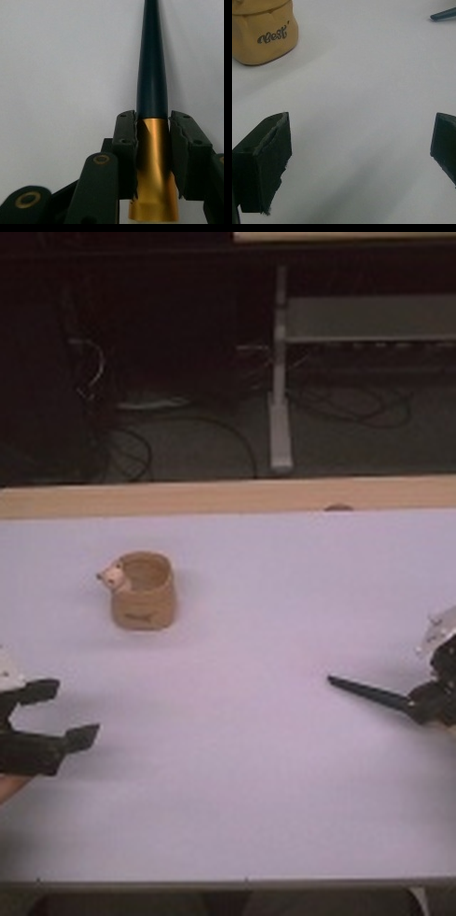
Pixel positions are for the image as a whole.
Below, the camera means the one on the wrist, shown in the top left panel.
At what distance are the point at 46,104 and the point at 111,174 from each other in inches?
3.73

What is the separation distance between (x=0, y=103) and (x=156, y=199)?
0.405 ft

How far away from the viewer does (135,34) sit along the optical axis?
13.9cm

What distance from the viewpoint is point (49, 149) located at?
0.135 m

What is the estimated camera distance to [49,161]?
0.134 m

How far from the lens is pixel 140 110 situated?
3.51 inches

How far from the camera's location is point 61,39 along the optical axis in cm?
14.8

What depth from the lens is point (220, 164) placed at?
0.199ft

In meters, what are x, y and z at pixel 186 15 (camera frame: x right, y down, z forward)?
(0.051, -0.067, 0.135)

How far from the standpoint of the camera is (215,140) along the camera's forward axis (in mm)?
118

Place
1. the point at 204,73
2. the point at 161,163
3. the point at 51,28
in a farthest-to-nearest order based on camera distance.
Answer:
the point at 51,28 → the point at 204,73 → the point at 161,163

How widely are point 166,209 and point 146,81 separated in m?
0.053

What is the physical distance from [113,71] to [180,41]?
50mm

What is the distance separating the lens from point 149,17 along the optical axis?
112mm

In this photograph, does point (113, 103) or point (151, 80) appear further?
point (113, 103)

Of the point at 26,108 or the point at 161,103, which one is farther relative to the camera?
the point at 26,108

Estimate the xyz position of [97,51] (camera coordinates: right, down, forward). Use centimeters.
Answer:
(-1.0, -4.2, 14.1)
